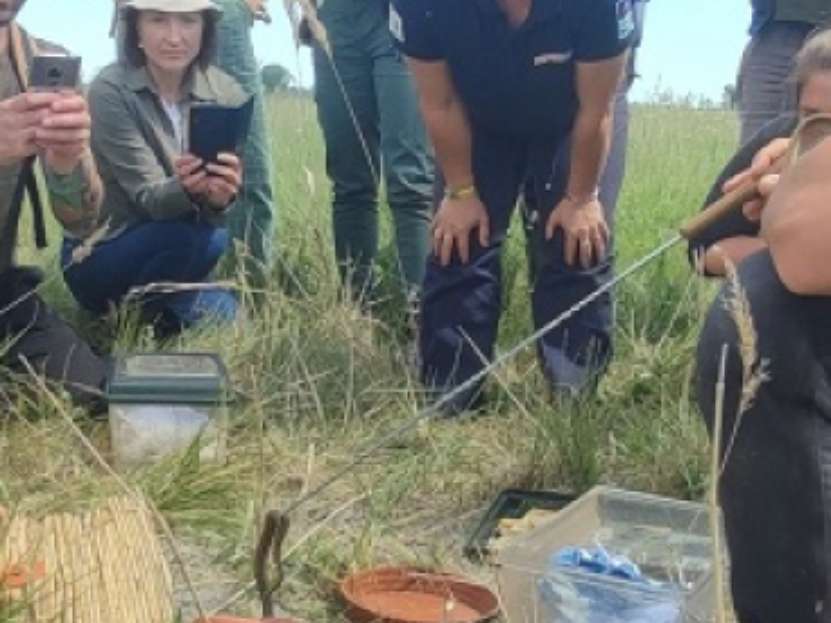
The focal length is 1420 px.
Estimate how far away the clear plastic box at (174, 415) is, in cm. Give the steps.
Opposite edges: (107, 401), (226, 401)
Physical size ~ 27.0 cm
Apparent size = 226 - 107 = 119 px
Distance = focal length * physical size / apparent size = 1420 * 27.0 / 119 = 322.2 cm
